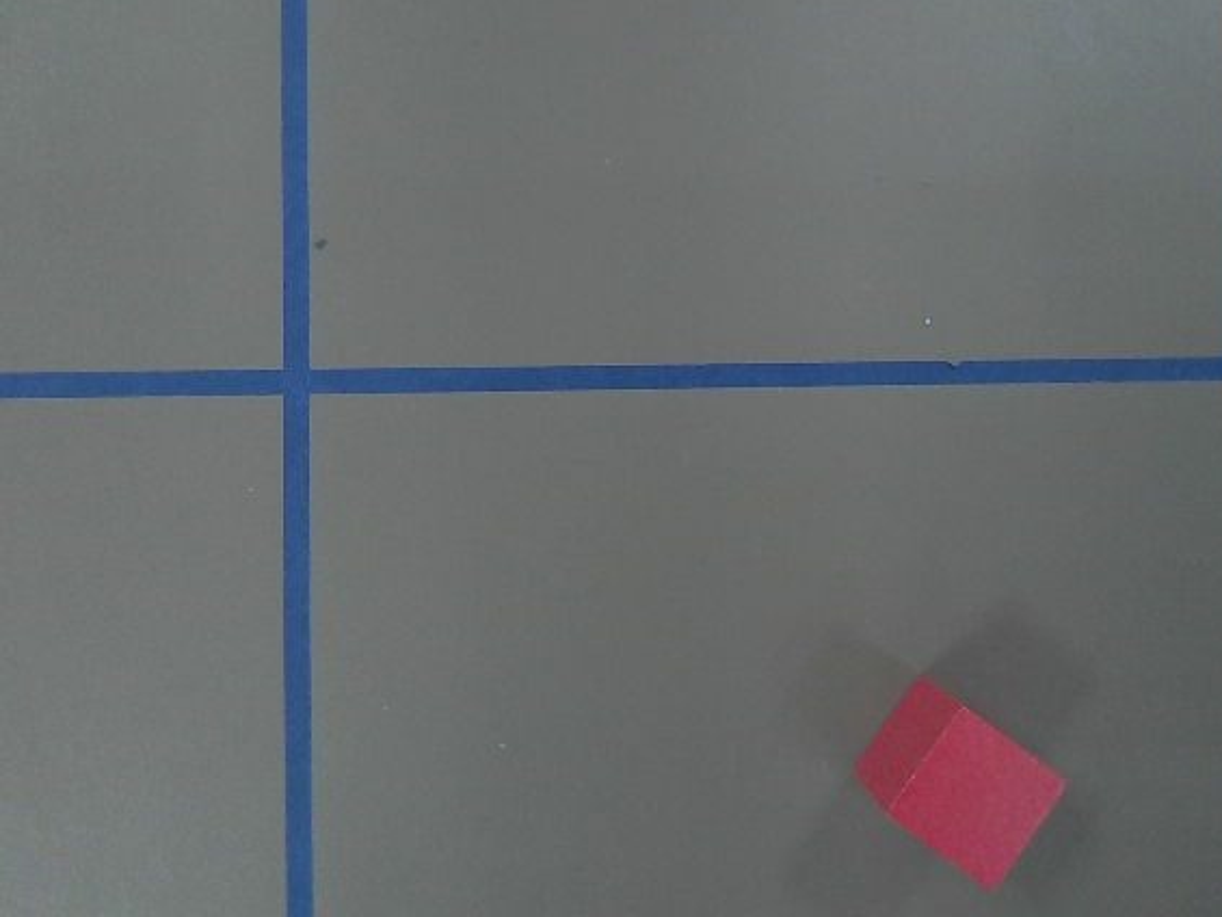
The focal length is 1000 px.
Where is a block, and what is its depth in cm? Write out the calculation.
Position in the image: (963, 788)
Edges: (880, 728), (1031, 836)
Span in the image = √((1031 − 880)² + (836 − 728)²) = 186 px
Actual span ≈ 6.9 cm
Depth = focal length × actual span / span in the image = 1000 × 6.9 / 186 = 37.1 cm
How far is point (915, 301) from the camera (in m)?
0.424
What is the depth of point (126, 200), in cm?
39.6
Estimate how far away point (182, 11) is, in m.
0.400
